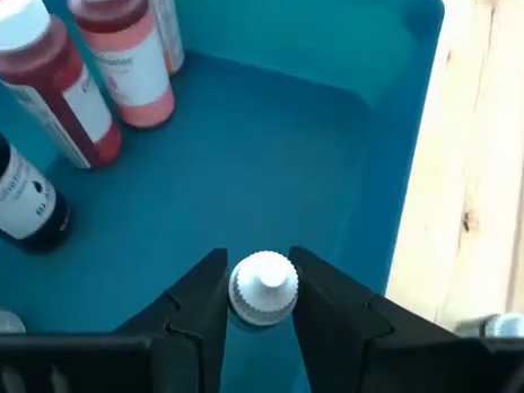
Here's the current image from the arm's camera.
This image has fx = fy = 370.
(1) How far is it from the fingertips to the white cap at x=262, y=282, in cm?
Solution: 2.6
